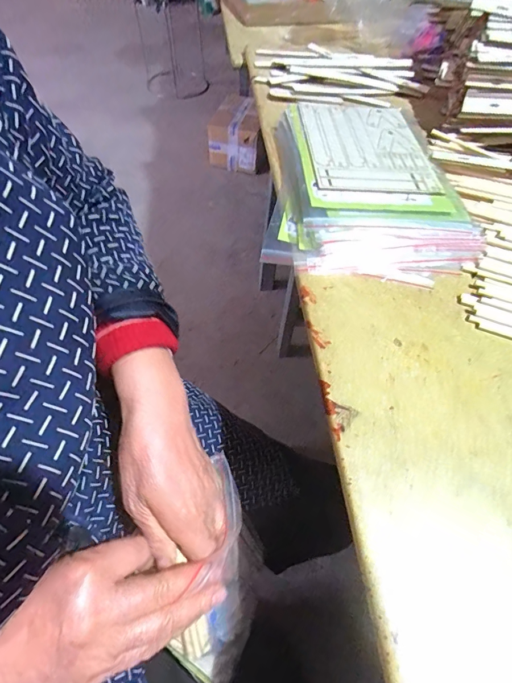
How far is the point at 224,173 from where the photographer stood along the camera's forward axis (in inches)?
62.22

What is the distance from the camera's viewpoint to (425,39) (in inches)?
22.36

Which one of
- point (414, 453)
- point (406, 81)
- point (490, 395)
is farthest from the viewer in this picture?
point (406, 81)

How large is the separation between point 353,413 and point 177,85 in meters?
2.268

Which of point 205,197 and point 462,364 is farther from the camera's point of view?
point 205,197

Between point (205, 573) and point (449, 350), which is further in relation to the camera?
point (449, 350)

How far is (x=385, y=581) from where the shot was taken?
0.658 ft

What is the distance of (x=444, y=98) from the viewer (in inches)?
20.01

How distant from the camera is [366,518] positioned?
219mm

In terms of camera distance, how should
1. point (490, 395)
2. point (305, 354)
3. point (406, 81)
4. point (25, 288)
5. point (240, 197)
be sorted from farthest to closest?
point (240, 197), point (305, 354), point (406, 81), point (490, 395), point (25, 288)

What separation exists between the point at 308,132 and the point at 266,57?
26.9cm

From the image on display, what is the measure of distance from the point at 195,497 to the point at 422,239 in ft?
0.979

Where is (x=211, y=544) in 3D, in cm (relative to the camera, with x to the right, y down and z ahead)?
(-3.4, 15.5, 28.1)

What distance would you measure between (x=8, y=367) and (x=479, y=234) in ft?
1.289

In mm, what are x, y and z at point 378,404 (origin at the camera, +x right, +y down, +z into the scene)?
(88, 45, 262)

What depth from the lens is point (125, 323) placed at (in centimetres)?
29.1

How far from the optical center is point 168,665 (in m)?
0.348

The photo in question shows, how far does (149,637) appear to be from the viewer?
226 mm

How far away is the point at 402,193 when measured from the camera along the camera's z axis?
36.4 cm

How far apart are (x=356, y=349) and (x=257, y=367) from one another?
84.7 centimetres

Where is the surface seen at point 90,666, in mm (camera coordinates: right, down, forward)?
(-94, 185, 209)

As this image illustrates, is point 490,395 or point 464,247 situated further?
point 464,247

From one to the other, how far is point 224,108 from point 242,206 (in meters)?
0.426
